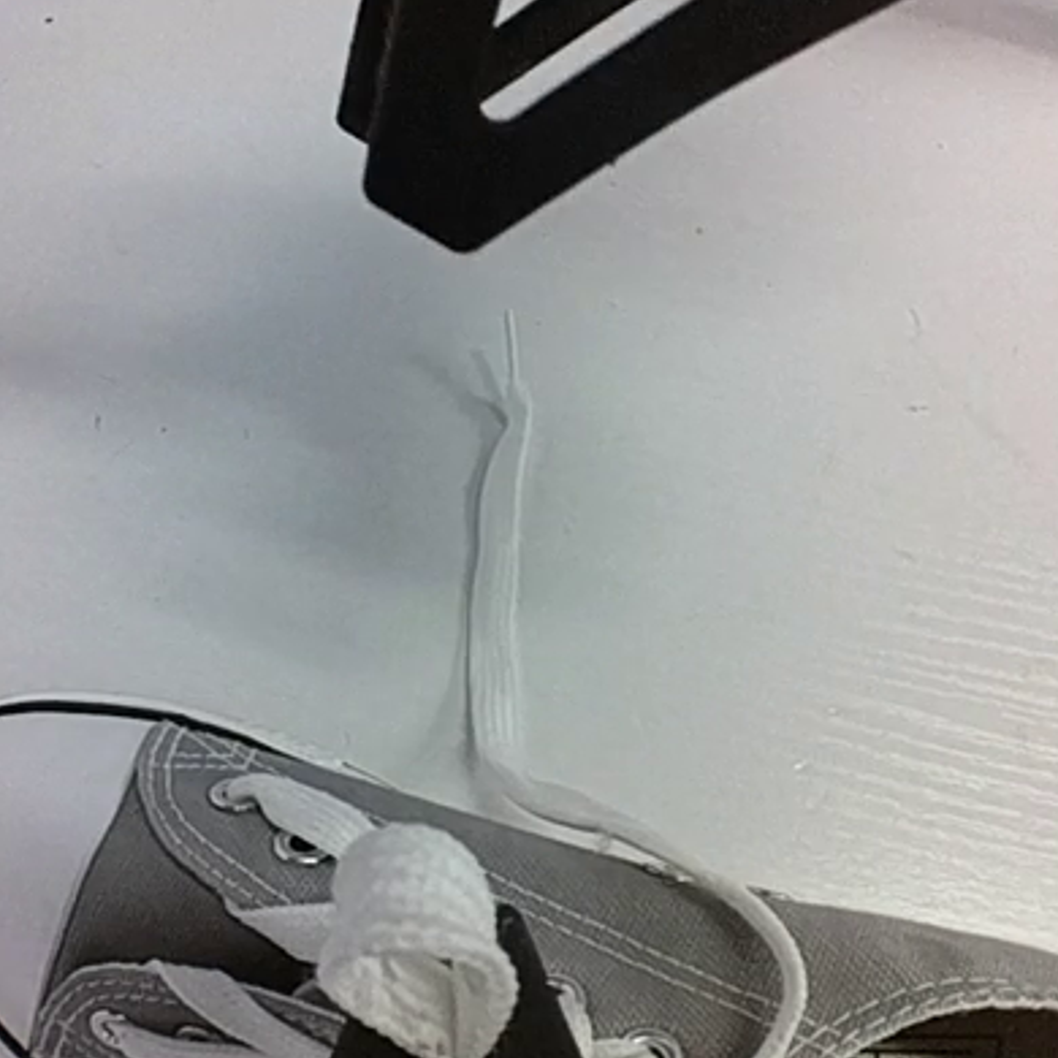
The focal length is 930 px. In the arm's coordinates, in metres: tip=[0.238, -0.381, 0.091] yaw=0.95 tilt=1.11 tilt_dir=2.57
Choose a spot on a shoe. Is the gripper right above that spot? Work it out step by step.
Shoe: at (177, 904)
Where the gripper would land: (467, 933)
Offset right in the picture ≈ -0.053 m
Offset up in the picture ≈ 0.010 m
Picture right, in the arm's axes = (cos(yaw), sin(yaw)) = (cos(0.95), sin(0.95)) = (0.582, 0.813)
Picture up, in the arm's axes = (-sin(yaw), cos(yaw)) = (-0.813, 0.582)
Move = offset right · picture right + offset up · picture up = -0.053 · (0.582, 0.813) + 0.010 · (-0.813, 0.582) = (-0.039, -0.037) m
Target = tip + move = (0.238, -0.381) + (-0.039, -0.037) = (0.199, -0.418) m
Distance to move = √((-0.039)² + (-0.037)²) = 0.054 m
Lined up (within 0.02 m)? 0.054 ≥ 0.02, so no
